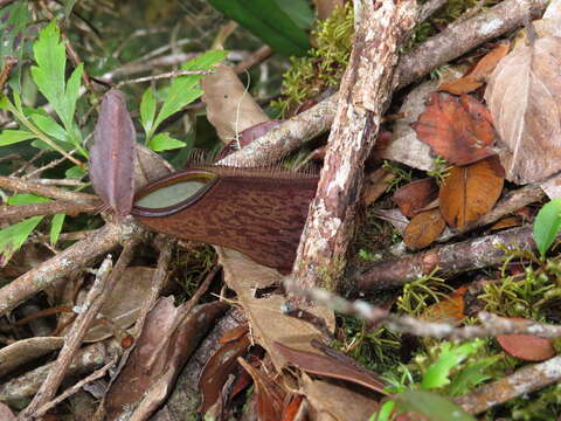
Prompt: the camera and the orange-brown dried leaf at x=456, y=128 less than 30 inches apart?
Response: yes

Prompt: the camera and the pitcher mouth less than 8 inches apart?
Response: no

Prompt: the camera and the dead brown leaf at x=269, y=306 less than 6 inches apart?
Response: no

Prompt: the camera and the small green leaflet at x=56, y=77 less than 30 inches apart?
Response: yes

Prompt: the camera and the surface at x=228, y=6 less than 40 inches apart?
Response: yes

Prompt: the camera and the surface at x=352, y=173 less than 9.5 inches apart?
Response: no

